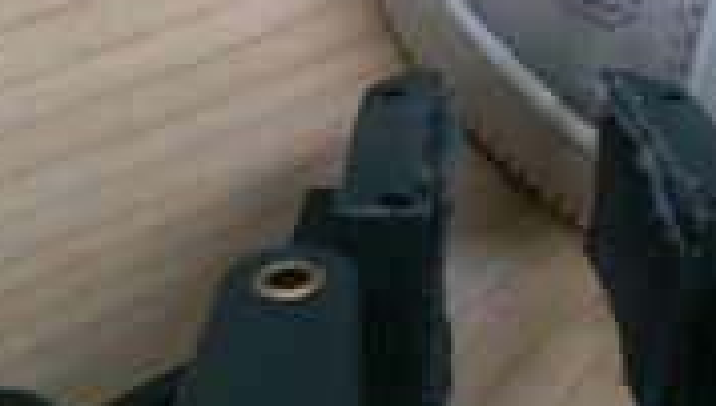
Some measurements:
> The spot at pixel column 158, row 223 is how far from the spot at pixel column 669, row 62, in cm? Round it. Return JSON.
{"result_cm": 7}
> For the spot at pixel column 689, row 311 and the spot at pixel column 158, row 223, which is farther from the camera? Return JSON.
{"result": "spot at pixel column 158, row 223"}
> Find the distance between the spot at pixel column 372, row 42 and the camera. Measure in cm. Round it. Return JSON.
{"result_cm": 13}
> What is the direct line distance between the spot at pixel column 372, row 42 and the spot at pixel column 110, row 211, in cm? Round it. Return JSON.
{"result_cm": 5}
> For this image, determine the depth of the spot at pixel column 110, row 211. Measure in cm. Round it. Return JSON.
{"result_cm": 12}
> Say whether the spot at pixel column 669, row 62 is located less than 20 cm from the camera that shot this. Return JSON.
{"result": true}
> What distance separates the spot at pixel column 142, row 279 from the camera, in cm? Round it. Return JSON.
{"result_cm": 11}
